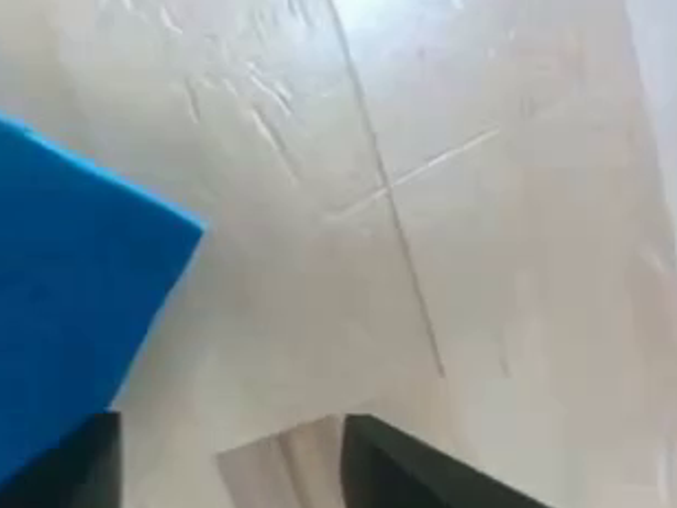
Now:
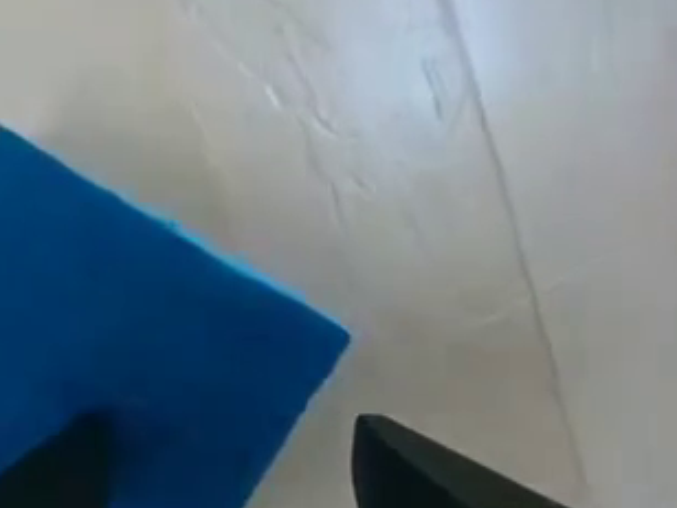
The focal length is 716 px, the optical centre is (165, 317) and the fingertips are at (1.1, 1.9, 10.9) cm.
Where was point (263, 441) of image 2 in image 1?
[126, 335]
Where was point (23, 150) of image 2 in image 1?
out of view
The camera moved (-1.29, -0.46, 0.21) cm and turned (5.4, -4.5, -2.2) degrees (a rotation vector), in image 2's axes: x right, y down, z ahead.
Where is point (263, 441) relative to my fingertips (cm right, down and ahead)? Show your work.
In image 1: (126, 335)
Lens distortion: small
Without the rotation = (126, 335) rotated by (-5.4, 4.5, 2.2) degrees = (180, 402)
Disparity in x = 180 - 263 = -83 px
Pixels from centre = 180 - 165 = 15 px
Depth = (focal length * move right - pixels from centre * move ahead) / disparity = (716 * (-1.29) - 15 * 0.21) / (-83) = (-923.64 - 3.15) / (-83) = -926.79 / (-83) = 11.2 cm
Right of the camera = (x - centre x) * depth / focal length = (263 - 165) * 11.2 / 716 = 1.5 cm
Down from the camera = (y - centre y) * depth / focal length = (441 - 317) * 11.2 / 716 = 1.9 cm
From the fingertips = (right, down, depth) - fingertips = (1.5, 1.9, 11.2) - (1.1, 1.9, 10.9) = (0.4, 0.0, 0.3) cm
Would closing now pinch that exact spot? yes
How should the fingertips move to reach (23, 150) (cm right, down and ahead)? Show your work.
In image 1: out of view, so can't triangulate
Estimated depth ≈ 10.2 cm
Right of the camera = (x - centre x) * depth / focal length = (23 - 165) * 10.2 / 716 = -2.0 cm
Down from the camera = (y - centre y) * depth / focal length = (150 - 317) * 10.2 / 716 = -2.4 cm
From the fingertips = (right, down, depth) - fingertips = (-2.0, -2.4, 10.2) - (1.1, 1.9, 10.9) = (-3.1, -4.3, -0.7) cm
Would closing now pinch that exact spot? no
